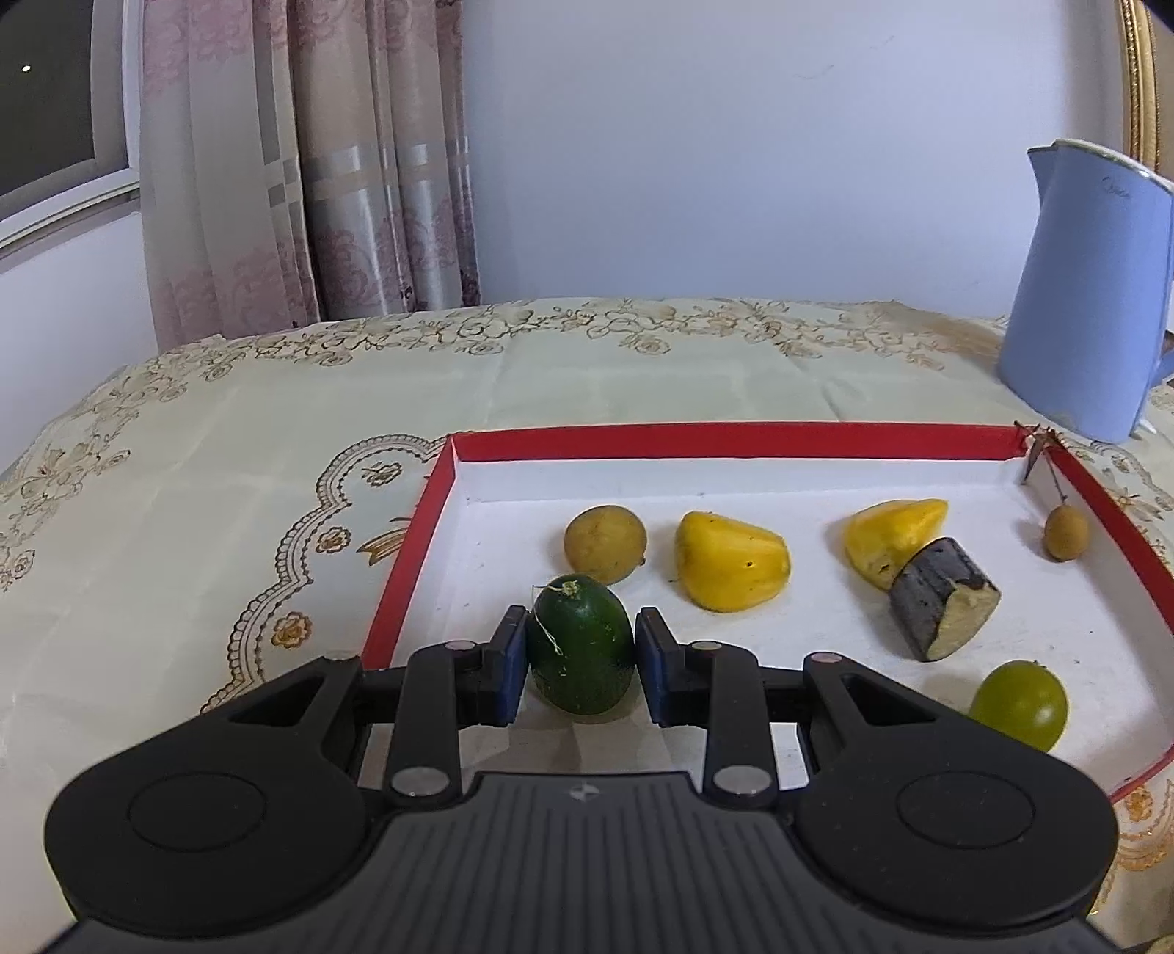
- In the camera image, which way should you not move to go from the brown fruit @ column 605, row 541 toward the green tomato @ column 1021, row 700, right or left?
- Left
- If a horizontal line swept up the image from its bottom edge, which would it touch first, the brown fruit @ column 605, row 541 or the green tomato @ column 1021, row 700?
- The green tomato
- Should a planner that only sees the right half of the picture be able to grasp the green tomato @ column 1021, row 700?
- Yes
